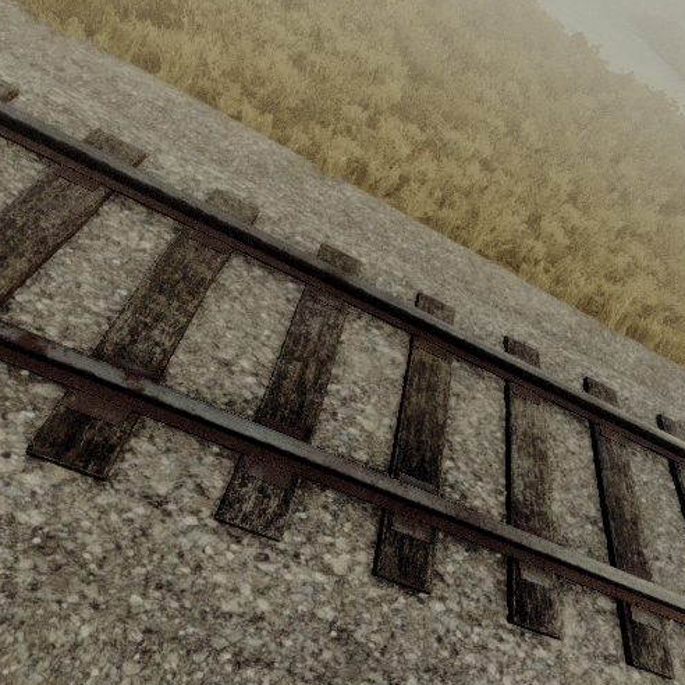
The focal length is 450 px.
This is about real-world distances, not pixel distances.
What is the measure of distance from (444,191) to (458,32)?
676 cm

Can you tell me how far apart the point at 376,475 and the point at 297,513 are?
0.53m

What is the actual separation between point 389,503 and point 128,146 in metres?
3.39

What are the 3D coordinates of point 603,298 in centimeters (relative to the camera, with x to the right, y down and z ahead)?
(392, -64, 672)

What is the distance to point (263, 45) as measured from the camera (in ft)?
20.6

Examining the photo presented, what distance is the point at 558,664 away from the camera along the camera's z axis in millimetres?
2742

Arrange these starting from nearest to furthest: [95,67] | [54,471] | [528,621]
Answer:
[54,471] → [528,621] → [95,67]

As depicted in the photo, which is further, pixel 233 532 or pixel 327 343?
pixel 327 343

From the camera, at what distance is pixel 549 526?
325 cm

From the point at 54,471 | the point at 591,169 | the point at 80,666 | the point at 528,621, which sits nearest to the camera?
the point at 80,666

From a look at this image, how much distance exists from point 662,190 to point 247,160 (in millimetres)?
9747

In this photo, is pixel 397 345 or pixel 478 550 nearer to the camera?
pixel 478 550

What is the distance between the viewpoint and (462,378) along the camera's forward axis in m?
3.85

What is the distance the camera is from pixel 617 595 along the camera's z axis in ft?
10.3

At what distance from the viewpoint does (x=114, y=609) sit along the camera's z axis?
2119mm

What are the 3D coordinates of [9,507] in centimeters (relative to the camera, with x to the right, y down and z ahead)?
(-160, 79, 210)

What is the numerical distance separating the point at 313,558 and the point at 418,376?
1626mm

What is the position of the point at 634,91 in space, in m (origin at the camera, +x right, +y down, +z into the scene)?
(9.01, -7.71, 14.15)

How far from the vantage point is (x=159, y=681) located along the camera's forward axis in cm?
205

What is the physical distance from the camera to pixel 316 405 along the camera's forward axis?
9.92ft

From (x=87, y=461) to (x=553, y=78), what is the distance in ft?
42.2

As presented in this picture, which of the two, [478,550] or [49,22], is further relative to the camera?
[49,22]

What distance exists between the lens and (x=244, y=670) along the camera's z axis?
7.25 ft
